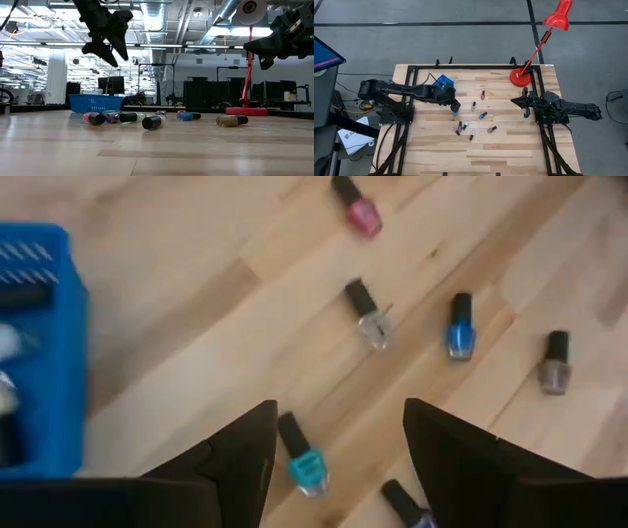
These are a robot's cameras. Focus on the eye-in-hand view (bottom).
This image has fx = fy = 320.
<question>Side offset from my fingertips to the teal bottle near (305,462)? Measure in cm. Number only. Count right as positive.</question>
<answer>-1.8</answer>
<question>What is the two-direction offset between the gripper axis and the pink bottle near (357,207)? Measure in cm. Number only. Positive means right and up.</question>
<answer>2.5, 8.2</answer>
<question>Along the hand's own axes, what displacement gets it to the dark-capped bottle near (407,505)? Measure in cm. Number only. Use signs: + is right and up and forward.</question>
<answer>5.8, -13.2, 8.9</answer>
<question>By how much, and which way, is the blue bottle near (459,328) off to the side of the gripper? Measure in cm. Number only. Use signs: + is right.</question>
<answer>11.3</answer>
<question>Determine the left-right offset of the brownish bottle near (555,363) from the fingertips. Measure in cm. Number only. Use signs: + is right.</question>
<answer>21.3</answer>
<question>how far forward must the claw go to be level with the blue bottle near (459,328)
Measure in cm. Number only.</question>
<answer>16.9</answer>
<question>How far to go forward till I'm level with the brownish bottle near (555,363)? Measure in cm. Number only.</question>
<answer>17.7</answer>
